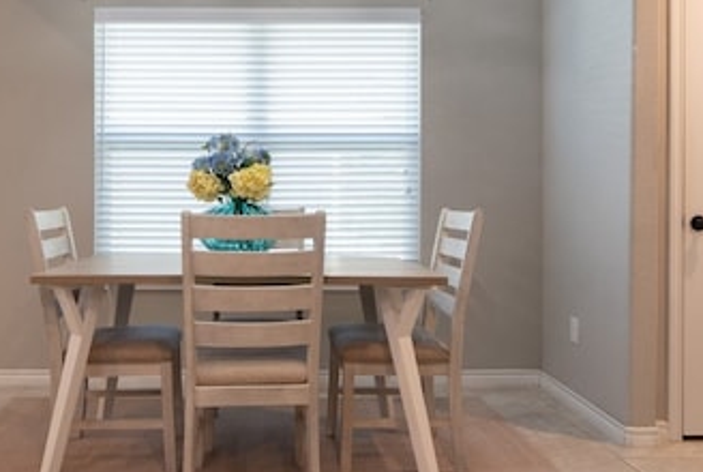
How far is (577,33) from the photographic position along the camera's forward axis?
12.7 feet

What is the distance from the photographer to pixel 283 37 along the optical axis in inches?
164

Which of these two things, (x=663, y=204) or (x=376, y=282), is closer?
(x=376, y=282)

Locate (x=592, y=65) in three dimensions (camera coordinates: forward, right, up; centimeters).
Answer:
(372, 112, 81)

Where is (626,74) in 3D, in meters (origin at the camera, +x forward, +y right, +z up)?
(3.39, 1.16, 0.70)

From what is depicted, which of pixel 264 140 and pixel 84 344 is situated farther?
pixel 264 140

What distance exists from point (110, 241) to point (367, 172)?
1.48 metres

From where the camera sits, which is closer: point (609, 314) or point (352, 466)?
point (352, 466)

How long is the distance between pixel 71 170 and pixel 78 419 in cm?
150

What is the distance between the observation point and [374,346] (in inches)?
112

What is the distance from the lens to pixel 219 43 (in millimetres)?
4138

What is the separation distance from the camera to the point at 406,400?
271cm

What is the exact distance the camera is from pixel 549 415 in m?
3.88

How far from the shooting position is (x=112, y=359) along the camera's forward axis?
2663mm

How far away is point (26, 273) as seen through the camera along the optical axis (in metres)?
4.01

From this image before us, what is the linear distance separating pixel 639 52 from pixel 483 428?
5.78 feet

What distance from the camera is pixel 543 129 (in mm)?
4334

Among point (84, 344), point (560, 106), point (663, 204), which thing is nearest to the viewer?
point (84, 344)

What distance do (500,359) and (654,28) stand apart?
1922 millimetres

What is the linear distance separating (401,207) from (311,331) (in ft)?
6.62

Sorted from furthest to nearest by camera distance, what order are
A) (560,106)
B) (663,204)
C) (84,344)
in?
1. (560,106)
2. (663,204)
3. (84,344)

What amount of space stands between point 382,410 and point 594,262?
48.5 inches

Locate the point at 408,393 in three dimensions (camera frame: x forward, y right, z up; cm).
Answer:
(271, 18, -53)
